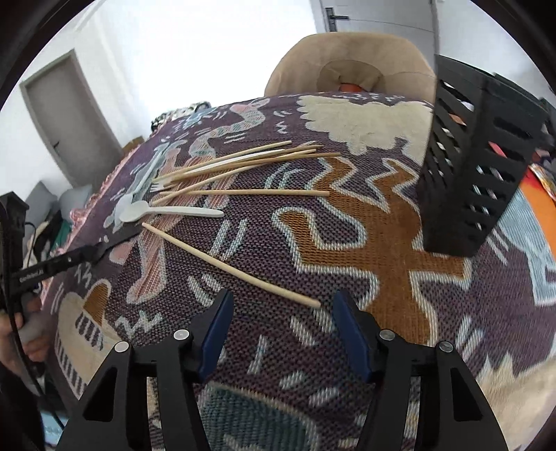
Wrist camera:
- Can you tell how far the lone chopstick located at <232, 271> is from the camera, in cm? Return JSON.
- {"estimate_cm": 14.4}
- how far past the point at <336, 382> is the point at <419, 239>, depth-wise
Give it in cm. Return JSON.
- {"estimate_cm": 4.1}
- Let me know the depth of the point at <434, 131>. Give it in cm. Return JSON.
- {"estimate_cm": 10.7}
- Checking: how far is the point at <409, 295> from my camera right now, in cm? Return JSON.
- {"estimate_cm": 11.1}
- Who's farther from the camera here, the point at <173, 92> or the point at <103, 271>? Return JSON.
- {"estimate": "point at <173, 92>"}
